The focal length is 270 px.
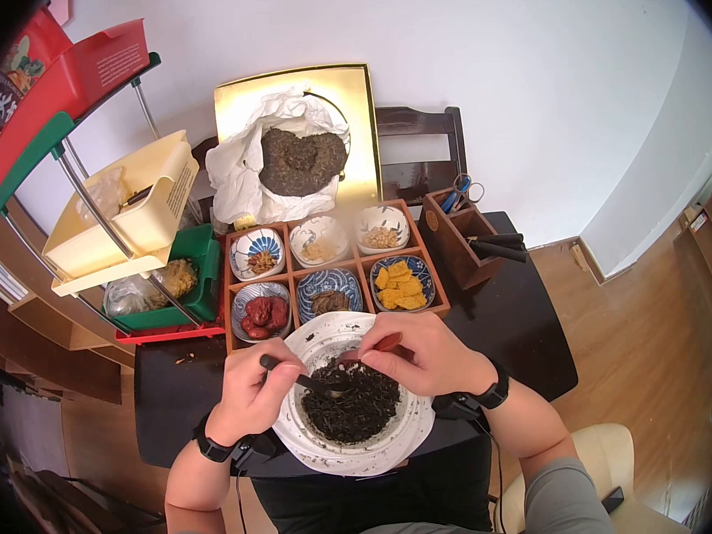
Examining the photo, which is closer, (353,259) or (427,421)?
(427,421)

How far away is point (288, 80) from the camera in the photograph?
1.264 feet

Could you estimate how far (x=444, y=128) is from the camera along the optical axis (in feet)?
1.697

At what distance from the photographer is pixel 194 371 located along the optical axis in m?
0.372

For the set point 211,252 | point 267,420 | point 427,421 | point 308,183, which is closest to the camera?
point 267,420

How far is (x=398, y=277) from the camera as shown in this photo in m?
0.408

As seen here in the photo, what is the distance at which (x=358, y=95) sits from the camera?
16.93 inches

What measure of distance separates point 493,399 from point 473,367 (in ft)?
0.193

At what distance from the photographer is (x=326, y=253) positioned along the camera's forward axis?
1.524 feet

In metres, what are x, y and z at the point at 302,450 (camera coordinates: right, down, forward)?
(-0.070, 0.229, 0.281)

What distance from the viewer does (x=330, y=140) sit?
1.451 feet

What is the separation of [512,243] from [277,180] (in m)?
0.398

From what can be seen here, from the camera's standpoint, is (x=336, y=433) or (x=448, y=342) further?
(x=336, y=433)

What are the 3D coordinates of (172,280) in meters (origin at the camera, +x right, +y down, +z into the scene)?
(-0.325, 0.023, 0.402)

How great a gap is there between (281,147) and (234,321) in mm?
302

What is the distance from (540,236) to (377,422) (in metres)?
1.552

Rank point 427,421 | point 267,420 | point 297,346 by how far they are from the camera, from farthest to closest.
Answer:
point 297,346 → point 427,421 → point 267,420

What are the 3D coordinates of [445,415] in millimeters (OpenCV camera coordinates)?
(109, 183, 287)

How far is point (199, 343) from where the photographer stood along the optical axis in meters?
0.399

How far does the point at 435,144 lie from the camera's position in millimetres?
629

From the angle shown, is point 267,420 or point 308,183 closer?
point 267,420

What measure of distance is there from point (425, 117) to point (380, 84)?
0.402 ft

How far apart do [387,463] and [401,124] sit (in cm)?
58.8
